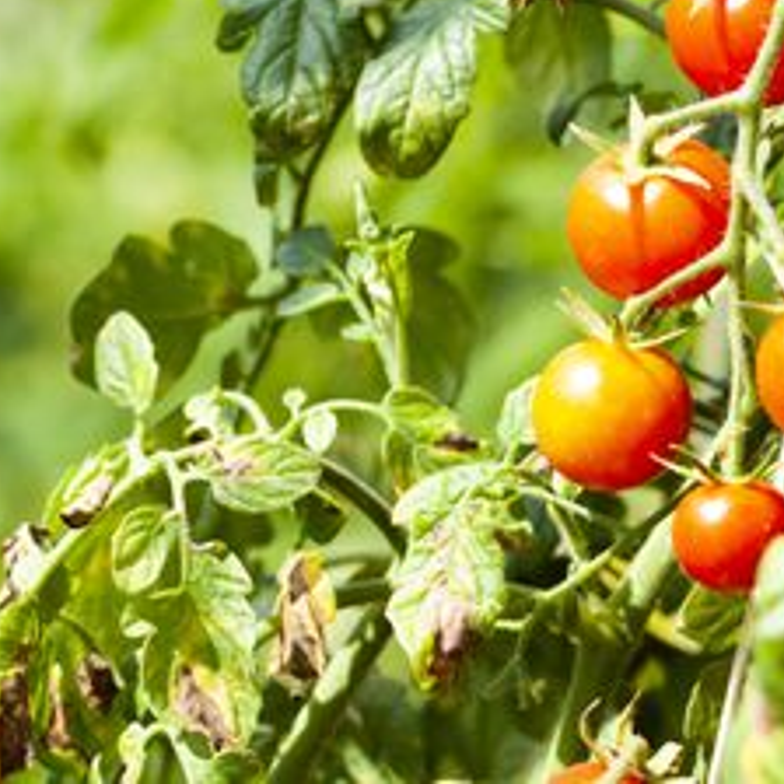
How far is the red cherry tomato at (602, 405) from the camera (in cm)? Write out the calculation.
Endpoints: (529, 414), (692, 414)
True size ≈ 2.9 cm
Size in pixels = 692 - 529 = 163 px
Focal length ≈ 4950 px
Distance = focal length * true size / size in pixels = 4950 * 2.9 / 163 = 88.1 cm
